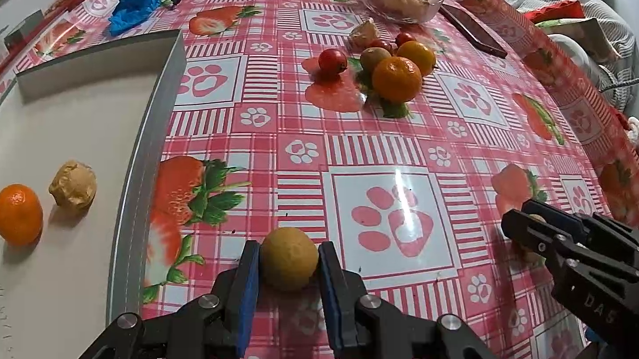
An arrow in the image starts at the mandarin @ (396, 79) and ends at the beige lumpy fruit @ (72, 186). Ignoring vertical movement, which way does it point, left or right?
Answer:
left
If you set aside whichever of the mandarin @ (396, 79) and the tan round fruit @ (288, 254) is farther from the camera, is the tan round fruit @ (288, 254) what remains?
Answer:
yes
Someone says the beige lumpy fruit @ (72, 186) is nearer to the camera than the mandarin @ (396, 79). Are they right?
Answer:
yes
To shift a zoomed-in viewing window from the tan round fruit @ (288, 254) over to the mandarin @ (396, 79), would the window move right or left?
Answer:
right
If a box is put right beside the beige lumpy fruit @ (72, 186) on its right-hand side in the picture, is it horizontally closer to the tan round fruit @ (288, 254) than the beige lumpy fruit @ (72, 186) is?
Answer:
yes
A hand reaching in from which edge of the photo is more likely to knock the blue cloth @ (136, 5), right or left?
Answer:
left
